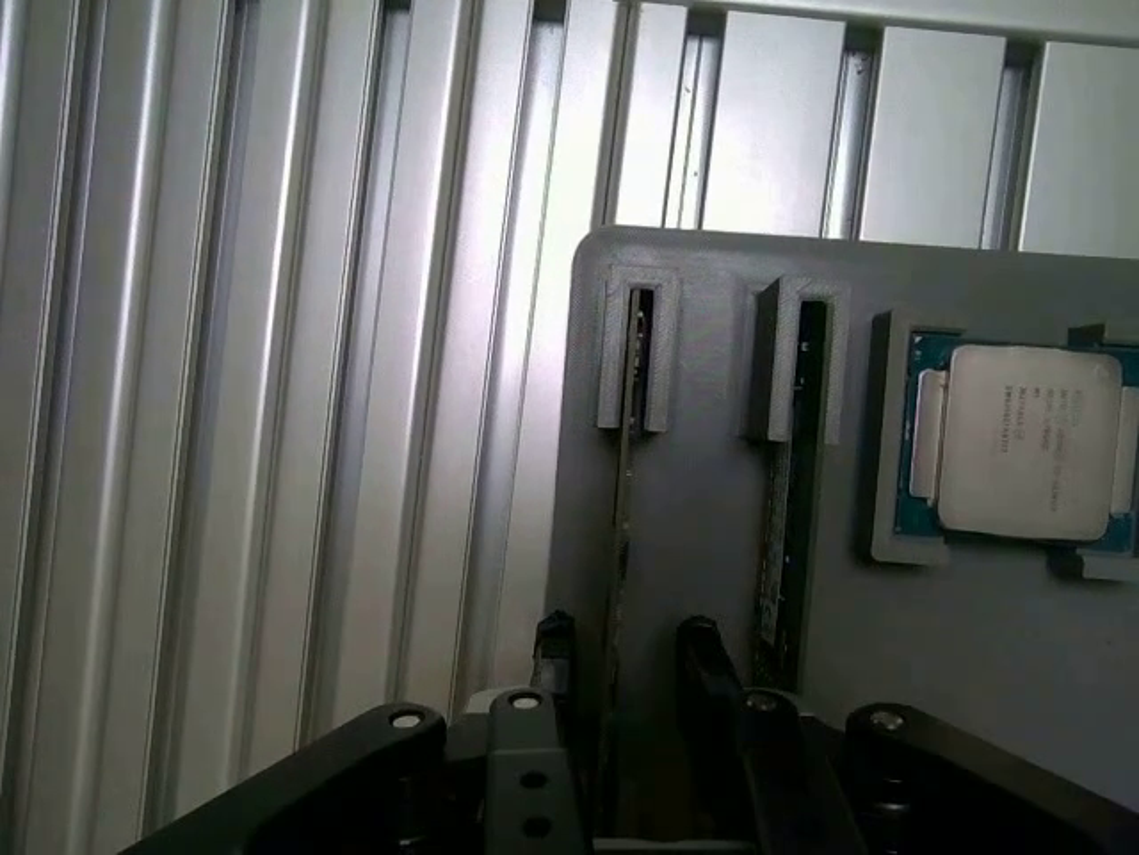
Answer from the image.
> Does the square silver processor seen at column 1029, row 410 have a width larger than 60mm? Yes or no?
No.
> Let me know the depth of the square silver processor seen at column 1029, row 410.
~6.0in.
